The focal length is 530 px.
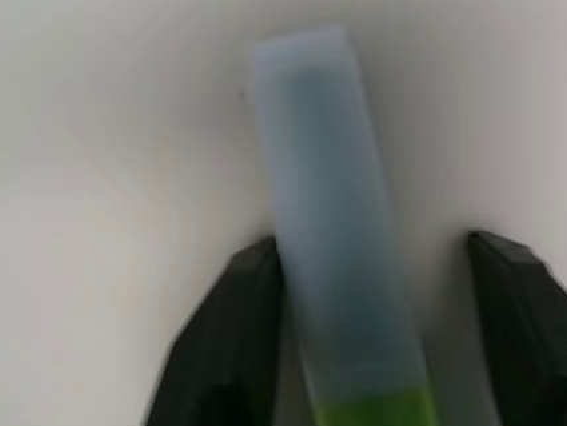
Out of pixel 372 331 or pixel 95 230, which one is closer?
pixel 372 331

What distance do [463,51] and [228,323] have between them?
0.08m

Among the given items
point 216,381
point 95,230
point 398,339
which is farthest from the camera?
point 95,230

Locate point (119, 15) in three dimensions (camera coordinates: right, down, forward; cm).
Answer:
(-3.9, -4.7, 13.3)

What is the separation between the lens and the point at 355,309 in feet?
0.35

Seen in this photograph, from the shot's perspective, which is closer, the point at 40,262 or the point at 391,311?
the point at 391,311

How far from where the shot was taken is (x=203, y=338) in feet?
0.28

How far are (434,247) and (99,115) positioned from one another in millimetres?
86

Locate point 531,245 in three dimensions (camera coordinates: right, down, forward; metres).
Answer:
(0.059, 0.008, 0.119)

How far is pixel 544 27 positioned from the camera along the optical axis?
0.12 m

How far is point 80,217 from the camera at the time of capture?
0.13 metres

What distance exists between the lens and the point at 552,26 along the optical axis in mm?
119

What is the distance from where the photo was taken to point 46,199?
0.441ft

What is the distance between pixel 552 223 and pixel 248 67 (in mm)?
80

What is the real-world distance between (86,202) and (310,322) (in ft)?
0.21

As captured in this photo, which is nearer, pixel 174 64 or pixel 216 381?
pixel 216 381

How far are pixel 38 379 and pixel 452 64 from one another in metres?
0.13

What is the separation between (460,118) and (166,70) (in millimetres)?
71

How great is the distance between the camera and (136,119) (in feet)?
0.43

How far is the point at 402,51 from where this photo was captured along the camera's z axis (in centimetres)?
12.5

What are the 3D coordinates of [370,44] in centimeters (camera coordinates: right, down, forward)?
(2.1, -4.0, 12.5)

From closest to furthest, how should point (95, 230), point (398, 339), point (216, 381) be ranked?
point (216, 381) → point (398, 339) → point (95, 230)

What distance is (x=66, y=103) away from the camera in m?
0.13
